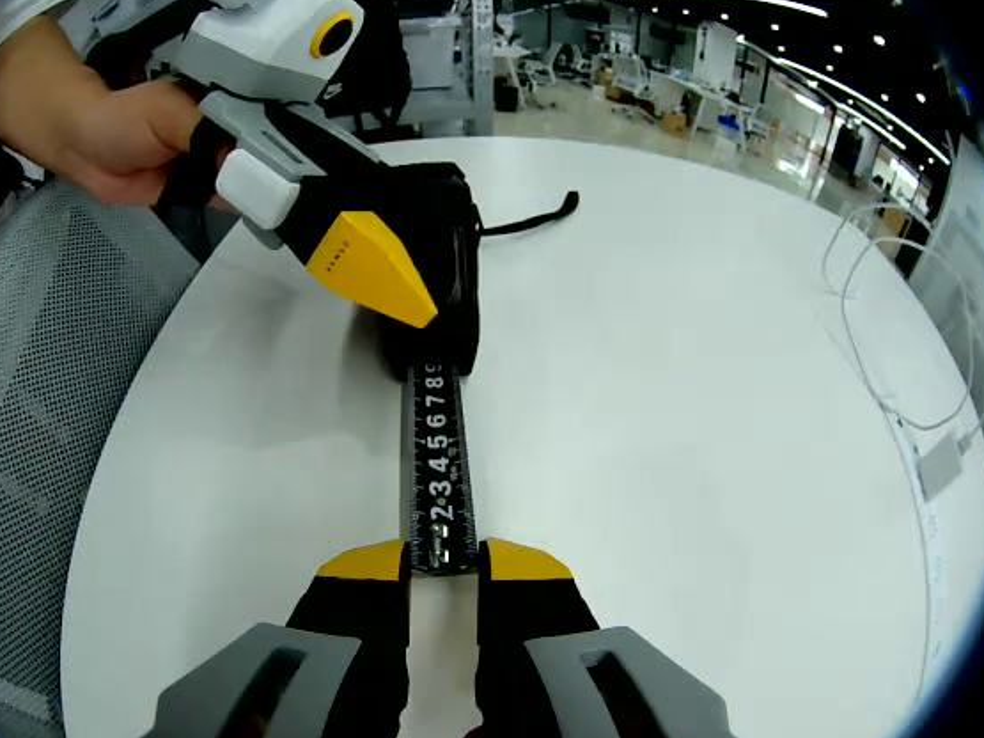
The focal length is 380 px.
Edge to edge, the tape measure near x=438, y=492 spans 2.1 cm.
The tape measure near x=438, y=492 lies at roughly 12.3 cm from the camera.
